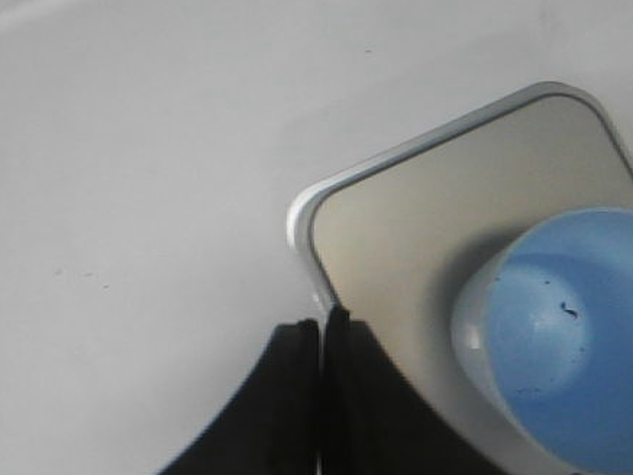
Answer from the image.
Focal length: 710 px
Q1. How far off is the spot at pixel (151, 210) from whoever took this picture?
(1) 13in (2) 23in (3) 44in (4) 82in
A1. 1

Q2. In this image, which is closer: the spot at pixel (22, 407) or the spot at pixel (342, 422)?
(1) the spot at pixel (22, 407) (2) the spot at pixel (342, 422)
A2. 2

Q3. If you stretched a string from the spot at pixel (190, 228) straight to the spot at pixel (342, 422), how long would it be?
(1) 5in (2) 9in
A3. 2

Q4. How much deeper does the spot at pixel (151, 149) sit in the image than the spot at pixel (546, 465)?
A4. 2in.

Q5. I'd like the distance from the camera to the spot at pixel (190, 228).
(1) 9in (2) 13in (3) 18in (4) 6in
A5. 2

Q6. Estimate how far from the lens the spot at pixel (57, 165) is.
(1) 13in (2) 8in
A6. 1

